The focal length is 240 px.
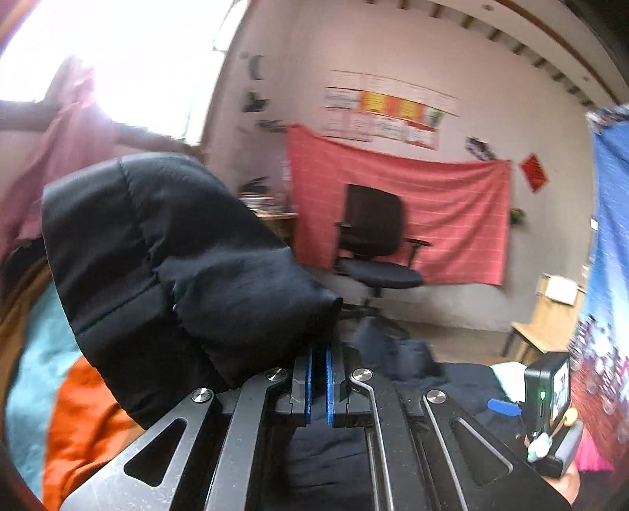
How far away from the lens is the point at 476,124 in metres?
1.47

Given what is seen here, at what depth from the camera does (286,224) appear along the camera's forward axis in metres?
1.49

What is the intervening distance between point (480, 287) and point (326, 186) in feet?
5.05

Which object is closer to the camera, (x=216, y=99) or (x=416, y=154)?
(x=216, y=99)

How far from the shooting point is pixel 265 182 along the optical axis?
1437mm

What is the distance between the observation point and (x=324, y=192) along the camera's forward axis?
167.3cm

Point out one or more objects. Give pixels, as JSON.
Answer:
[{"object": "bright window", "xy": [130, 59]}]

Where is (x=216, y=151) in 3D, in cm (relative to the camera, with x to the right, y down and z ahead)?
(-52.1, -59.3, 109.6)

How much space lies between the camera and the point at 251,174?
5.220 ft

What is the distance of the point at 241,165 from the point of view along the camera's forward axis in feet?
4.70

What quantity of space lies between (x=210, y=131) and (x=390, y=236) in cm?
128.0

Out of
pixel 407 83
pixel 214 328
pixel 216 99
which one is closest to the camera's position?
pixel 214 328

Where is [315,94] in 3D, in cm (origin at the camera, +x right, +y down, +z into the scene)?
(-0.4, -137.8, 161.0)

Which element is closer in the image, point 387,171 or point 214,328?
point 214,328

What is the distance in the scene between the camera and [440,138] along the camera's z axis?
155.9 cm

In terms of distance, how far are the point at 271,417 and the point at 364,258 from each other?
1641mm

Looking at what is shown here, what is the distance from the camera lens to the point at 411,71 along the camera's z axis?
145.4 centimetres

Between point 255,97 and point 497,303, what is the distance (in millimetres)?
2513
